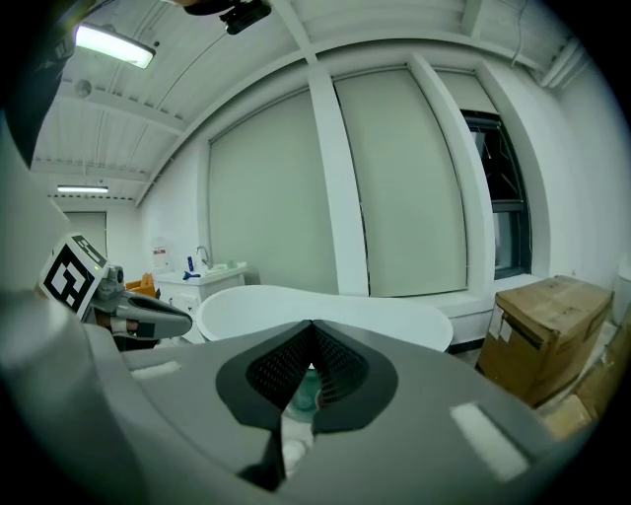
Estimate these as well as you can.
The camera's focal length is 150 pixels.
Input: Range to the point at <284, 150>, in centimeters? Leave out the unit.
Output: 113.9
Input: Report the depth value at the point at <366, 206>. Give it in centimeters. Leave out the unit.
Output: 100.6
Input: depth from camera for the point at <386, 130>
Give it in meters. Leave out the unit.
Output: 0.883
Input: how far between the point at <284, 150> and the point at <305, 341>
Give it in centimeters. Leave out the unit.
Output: 142.4
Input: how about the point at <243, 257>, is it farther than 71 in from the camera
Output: No
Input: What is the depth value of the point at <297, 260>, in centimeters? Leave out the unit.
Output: 119.5
